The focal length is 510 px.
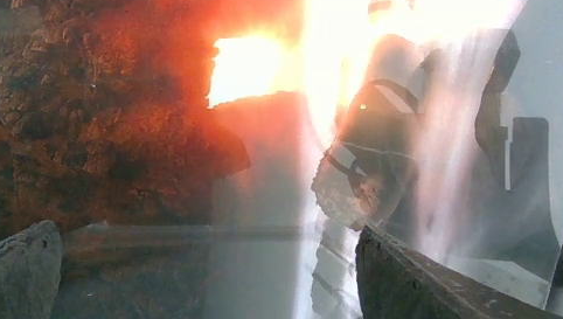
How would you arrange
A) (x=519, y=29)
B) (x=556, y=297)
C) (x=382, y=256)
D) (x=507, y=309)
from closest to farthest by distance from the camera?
(x=507, y=309) → (x=382, y=256) → (x=519, y=29) → (x=556, y=297)

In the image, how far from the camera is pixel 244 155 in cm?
17.0

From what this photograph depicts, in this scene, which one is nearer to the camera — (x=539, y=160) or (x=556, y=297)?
(x=539, y=160)

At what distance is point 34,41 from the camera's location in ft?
0.413

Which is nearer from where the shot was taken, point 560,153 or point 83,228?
point 83,228

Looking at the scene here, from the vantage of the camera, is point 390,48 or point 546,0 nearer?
point 390,48

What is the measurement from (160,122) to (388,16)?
0.291 feet

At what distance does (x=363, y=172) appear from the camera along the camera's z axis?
200mm

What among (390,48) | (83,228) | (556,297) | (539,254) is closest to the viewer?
(83,228)

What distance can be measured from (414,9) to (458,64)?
34 millimetres

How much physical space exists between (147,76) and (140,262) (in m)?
0.062

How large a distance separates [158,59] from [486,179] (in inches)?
6.49

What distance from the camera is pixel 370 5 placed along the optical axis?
0.177 meters

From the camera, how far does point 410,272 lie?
0.106m

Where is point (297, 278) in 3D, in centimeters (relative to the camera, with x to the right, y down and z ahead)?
(0.6, 4.7, 20.1)

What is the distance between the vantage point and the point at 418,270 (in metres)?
0.107

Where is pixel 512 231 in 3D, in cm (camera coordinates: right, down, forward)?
(11.5, 3.7, 26.6)

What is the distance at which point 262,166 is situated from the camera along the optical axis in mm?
175

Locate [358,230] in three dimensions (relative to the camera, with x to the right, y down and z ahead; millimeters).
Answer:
(30, 29, 209)

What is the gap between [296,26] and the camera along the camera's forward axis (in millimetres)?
164

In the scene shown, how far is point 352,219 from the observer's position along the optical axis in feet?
0.674

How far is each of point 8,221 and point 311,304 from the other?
0.123 meters

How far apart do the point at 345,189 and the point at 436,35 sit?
0.067 metres
